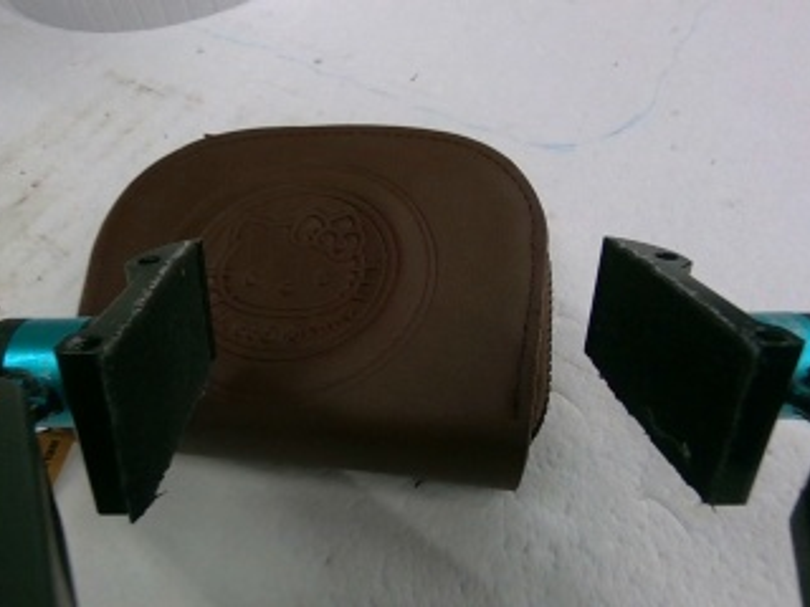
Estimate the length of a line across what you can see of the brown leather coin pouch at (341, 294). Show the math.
True size ≈ 10.1 cm
Endpoints: (88, 266), (548, 318)
Size in the image = √((548 − 88)² + (318 − 266)²) = 463 px
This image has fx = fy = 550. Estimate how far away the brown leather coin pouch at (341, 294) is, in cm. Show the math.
Depth = focal length × true size ÷ size in the image = 550 × 10.1 ÷ 463 = 12.0 cm
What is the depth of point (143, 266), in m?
0.091
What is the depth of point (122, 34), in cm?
22.7
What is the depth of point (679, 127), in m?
0.170
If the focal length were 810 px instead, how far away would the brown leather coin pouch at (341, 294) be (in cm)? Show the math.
Depth = focal length × true size ÷ size in the image = 810 × 10.1 ÷ 463 = 17.7 cm
